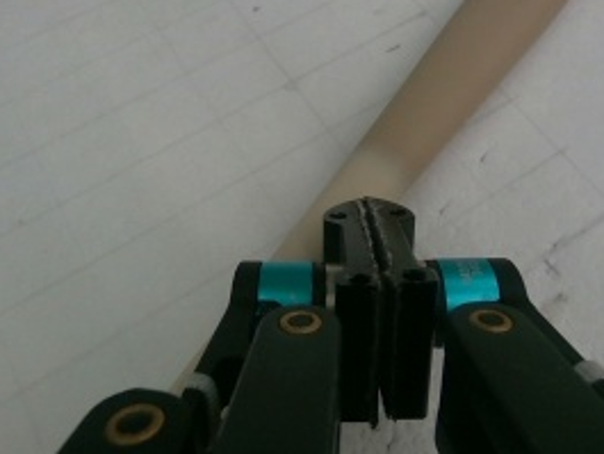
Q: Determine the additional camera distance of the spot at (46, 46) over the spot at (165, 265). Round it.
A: Close to 3 cm.
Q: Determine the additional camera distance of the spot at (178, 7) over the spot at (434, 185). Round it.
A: Close to 3 cm.
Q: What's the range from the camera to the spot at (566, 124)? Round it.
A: It's 13 cm away.
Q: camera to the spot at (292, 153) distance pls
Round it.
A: I'd estimate 13 cm.
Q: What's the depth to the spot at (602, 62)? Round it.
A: Its depth is about 14 cm.
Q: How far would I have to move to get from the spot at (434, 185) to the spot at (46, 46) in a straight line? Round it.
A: I'd say 12 cm.
